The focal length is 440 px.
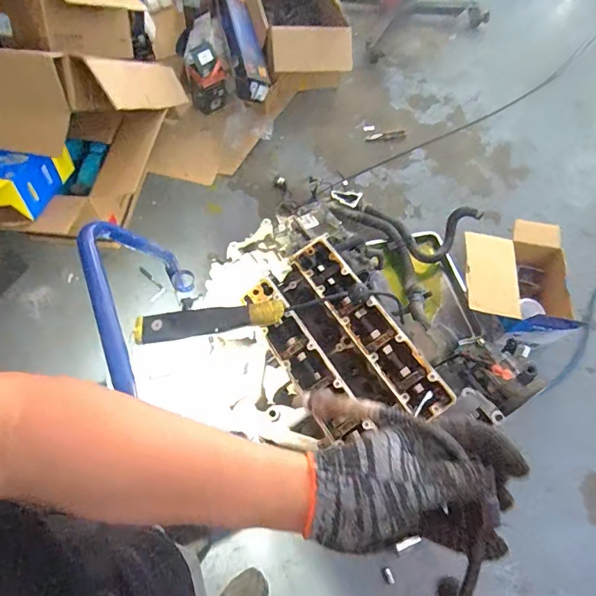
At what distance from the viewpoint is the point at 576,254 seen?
1898 millimetres

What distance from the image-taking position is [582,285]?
1.849 m

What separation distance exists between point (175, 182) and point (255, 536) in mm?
1427

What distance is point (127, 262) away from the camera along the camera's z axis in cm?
175.6

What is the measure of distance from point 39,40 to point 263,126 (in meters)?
0.950

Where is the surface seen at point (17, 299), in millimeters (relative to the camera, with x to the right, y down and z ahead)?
(-1032, 4, 1607)

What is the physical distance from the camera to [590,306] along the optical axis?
1.812 meters

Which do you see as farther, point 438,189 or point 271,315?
point 438,189

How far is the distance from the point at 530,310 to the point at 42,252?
1.826m

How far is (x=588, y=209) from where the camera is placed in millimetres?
1997

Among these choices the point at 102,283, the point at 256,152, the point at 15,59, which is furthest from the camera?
the point at 256,152

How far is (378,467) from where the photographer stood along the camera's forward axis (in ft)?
0.937

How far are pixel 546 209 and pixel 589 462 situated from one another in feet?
3.531

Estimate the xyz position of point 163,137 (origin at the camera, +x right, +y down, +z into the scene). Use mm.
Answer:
(-681, -811, 2207)

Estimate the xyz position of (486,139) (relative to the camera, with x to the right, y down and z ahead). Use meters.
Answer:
(0.947, -0.796, 2.195)

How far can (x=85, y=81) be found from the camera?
4.328 ft

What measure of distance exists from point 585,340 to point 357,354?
1.320 m

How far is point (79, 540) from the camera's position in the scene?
34.5 cm

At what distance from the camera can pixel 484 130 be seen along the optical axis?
225.3 centimetres

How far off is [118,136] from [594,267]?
1988mm

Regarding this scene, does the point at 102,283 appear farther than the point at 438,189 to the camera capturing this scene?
No

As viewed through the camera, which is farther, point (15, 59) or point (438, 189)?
point (438, 189)

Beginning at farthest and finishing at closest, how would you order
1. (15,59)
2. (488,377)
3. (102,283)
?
(15,59)
(488,377)
(102,283)
